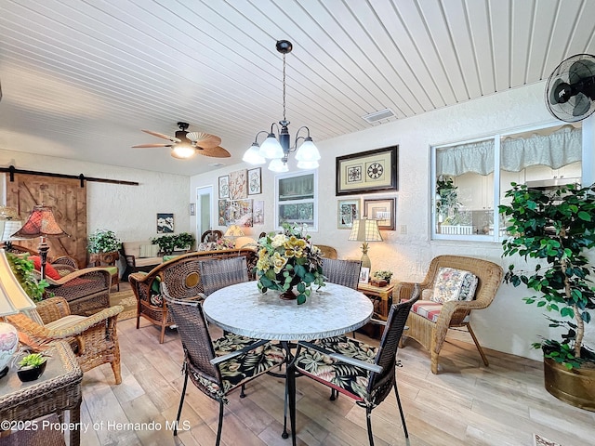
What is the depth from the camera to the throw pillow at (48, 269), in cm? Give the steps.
Opposite edges: (28, 257), (60, 277)
True size across the view: about 43.5 cm
Apparent size = sqrt((60 - 28)^2 + (277 - 257)^2) = 38 px
Focal length: about 250 px
Depth = focal length * true size / apparent size = 250 * 43.5 / 38 = 286.2 cm
